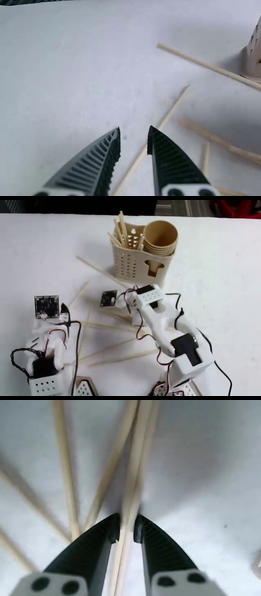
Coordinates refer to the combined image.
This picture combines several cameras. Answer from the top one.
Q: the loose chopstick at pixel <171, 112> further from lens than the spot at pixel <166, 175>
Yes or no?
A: yes
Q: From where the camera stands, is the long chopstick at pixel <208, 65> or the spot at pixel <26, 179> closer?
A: spot at pixel <26, 179>
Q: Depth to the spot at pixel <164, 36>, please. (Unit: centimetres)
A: 30.7
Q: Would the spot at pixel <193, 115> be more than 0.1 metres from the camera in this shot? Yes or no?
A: yes
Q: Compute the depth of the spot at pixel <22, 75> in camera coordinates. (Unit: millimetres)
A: 300
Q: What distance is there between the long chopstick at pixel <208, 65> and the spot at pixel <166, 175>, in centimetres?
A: 20.9
